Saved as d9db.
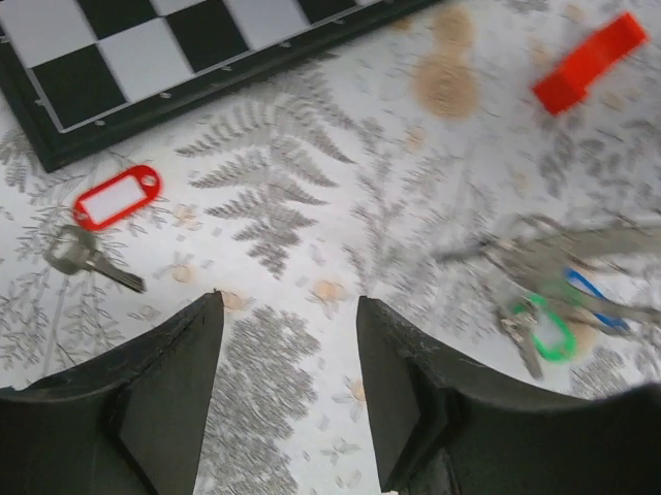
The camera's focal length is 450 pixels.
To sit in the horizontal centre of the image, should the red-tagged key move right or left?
right
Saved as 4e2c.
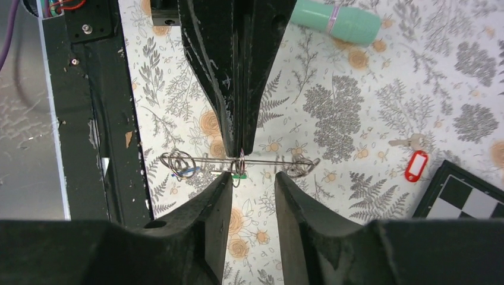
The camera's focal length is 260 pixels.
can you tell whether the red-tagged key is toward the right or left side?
right
